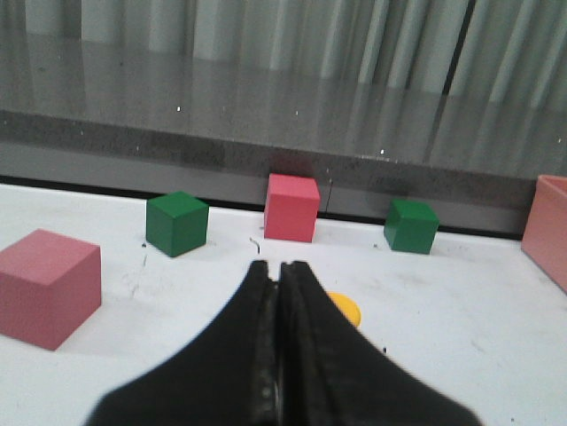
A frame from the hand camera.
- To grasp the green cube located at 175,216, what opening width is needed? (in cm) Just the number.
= 6.4
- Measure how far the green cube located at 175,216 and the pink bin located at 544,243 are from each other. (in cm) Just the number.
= 45.2
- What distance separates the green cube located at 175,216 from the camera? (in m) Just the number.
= 0.446
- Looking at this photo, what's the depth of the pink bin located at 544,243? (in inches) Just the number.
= 21.7
